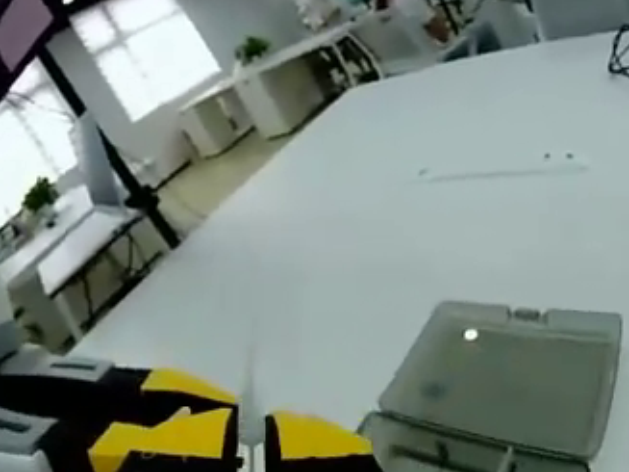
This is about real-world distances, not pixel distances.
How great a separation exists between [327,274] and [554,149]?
361 millimetres

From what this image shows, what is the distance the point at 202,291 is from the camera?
24.40 inches

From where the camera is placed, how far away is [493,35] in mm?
2031

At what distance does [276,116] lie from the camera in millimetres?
3892

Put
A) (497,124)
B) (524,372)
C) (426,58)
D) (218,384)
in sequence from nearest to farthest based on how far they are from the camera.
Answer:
(524,372)
(218,384)
(497,124)
(426,58)

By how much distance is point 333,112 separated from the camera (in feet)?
3.710

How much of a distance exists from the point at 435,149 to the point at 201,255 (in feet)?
1.522

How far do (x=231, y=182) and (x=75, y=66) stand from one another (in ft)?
9.063

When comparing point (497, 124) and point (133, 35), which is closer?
point (497, 124)

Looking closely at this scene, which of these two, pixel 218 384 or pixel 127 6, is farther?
pixel 127 6

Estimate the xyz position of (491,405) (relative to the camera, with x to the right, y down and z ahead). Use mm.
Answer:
(125, 114, 245)

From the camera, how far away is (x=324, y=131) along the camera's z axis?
1.019 m

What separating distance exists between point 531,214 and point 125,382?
42.6cm

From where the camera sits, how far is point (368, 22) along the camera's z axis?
193.8cm

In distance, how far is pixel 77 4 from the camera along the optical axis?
13.586 ft

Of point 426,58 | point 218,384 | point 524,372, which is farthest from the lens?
point 426,58

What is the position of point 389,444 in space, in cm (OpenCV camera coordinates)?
(6.2, 15.6, 27.8)

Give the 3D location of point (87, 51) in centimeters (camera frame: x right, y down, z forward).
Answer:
(-281.2, -239.0, 421.4)

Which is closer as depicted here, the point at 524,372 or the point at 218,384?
the point at 524,372

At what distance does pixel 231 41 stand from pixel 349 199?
18.723ft

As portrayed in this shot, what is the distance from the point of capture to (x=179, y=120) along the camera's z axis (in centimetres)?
488.3

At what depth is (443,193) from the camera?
21.10 inches

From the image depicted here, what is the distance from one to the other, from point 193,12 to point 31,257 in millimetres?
4712
